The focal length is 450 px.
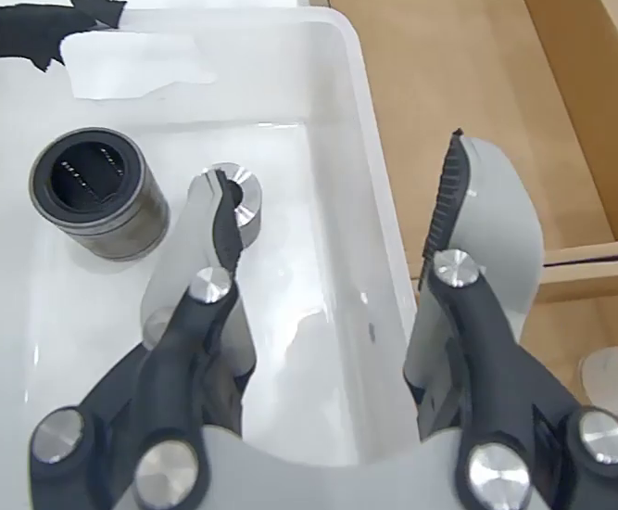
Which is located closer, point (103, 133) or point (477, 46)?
point (103, 133)

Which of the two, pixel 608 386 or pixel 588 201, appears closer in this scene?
pixel 608 386

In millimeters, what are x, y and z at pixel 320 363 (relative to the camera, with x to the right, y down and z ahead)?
(5, 63, 274)

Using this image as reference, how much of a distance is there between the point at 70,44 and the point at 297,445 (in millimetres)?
240

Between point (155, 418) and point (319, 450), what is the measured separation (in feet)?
0.691

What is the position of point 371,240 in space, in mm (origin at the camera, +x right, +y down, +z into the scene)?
(27, -6, 210)

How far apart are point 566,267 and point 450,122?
142 millimetres

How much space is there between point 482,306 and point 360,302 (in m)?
0.160

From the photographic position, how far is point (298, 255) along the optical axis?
0.939ft

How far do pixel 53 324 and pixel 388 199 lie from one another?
0.198 meters

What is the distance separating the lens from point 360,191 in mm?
218

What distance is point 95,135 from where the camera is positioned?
0.715ft

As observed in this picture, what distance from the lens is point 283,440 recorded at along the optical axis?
264 mm

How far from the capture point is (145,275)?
27.5 cm

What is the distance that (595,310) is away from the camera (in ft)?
0.962

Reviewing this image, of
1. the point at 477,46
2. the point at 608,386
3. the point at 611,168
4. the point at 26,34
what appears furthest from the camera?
the point at 477,46

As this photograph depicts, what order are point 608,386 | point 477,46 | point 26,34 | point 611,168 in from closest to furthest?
point 26,34, point 608,386, point 611,168, point 477,46

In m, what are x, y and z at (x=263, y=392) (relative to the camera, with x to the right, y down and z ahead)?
(-0.027, 0.076, 0.268)

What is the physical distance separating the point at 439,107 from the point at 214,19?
18.4 centimetres

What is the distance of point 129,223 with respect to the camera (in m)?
0.227

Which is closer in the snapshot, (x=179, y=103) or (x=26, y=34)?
(x=26, y=34)

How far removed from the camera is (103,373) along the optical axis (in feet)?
0.860

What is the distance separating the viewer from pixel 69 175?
8.98 inches
